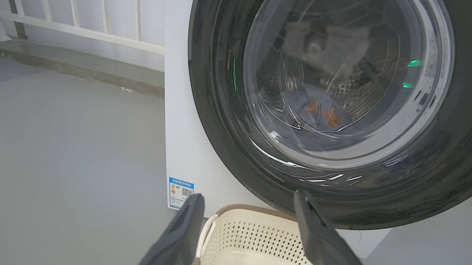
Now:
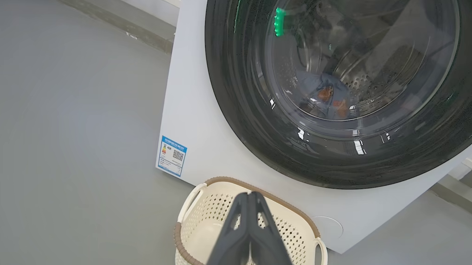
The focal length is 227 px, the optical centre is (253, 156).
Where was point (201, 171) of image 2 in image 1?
[211, 203]
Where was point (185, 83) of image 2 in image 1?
[180, 125]
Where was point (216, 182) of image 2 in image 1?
[227, 211]
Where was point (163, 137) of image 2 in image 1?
[170, 178]
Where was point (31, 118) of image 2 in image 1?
[47, 184]
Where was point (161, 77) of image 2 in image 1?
[160, 121]
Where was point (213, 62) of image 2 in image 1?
[202, 103]
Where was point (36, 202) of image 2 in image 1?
[63, 263]
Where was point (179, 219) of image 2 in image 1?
[197, 254]
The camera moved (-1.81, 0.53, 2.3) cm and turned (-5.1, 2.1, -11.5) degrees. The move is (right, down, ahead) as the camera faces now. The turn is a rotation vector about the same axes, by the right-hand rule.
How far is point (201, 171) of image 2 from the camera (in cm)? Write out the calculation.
Same point in image 1: (211, 203)
Lens distortion: small
With the camera's turn undone = (211, 203) rotated by (5.1, -2.1, 11.5) degrees = (196, 173)
Disparity in x = 196 − 201 = -5 px, too small to triangulate
Estimated depth ≈ 57.1 cm
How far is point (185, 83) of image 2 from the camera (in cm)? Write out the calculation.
Same point in image 1: (180, 125)
Lens distortion: small
With the camera's turn undone = (180, 125) rotated by (5.1, -2.1, 11.5) degrees = (179, 88)
Disparity in x = 179 − 185 = -6 px, too small to triangulate
Estimated depth ≈ 44.2 cm
